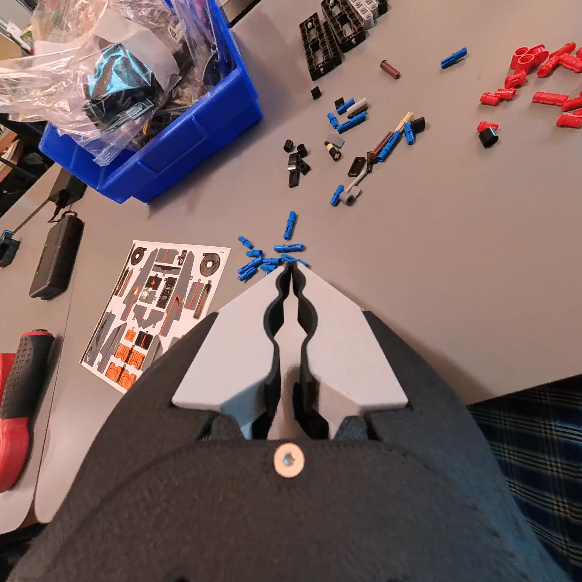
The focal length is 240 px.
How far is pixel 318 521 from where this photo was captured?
0.041 m

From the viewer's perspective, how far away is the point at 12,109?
0.686ft

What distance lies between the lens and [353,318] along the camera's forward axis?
0.302 ft

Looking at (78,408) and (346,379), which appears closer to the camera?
(346,379)

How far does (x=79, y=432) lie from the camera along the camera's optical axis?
0.754 feet

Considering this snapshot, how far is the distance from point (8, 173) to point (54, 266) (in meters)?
2.205

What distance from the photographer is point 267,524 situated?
0.135 feet

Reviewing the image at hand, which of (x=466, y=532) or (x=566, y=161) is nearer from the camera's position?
(x=466, y=532)

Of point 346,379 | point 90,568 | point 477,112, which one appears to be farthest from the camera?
point 477,112

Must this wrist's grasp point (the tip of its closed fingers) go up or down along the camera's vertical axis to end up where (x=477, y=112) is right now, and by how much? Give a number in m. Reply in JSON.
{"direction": "up", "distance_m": 0.101}

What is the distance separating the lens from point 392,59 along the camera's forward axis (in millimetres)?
210

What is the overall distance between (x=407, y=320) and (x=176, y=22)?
0.390 metres

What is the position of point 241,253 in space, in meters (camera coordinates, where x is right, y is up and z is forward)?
(-0.044, 0.032, 0.213)

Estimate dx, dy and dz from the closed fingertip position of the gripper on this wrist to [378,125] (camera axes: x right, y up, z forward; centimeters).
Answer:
(6.9, 11.6, 4.2)

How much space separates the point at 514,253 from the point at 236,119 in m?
0.268

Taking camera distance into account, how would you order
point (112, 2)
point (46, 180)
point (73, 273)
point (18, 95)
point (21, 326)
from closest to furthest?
point (18, 95) → point (112, 2) → point (73, 273) → point (21, 326) → point (46, 180)

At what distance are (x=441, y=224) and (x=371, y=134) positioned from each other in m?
0.100

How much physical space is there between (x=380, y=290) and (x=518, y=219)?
78 mm

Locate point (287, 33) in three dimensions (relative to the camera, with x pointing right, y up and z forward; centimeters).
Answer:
(-0.4, 32.4, 30.7)

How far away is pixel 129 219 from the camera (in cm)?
33.1

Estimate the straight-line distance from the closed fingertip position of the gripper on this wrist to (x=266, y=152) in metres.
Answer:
0.158

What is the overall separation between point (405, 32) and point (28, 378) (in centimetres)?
51.5

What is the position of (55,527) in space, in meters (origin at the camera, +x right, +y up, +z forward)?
(-0.042, -0.042, 0.044)

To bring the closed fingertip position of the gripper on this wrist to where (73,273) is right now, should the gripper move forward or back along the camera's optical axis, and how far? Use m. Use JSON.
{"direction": "forward", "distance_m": 0.203}

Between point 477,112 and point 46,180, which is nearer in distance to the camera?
point 477,112

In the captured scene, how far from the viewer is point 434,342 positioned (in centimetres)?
12.8

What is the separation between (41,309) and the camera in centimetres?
36.4
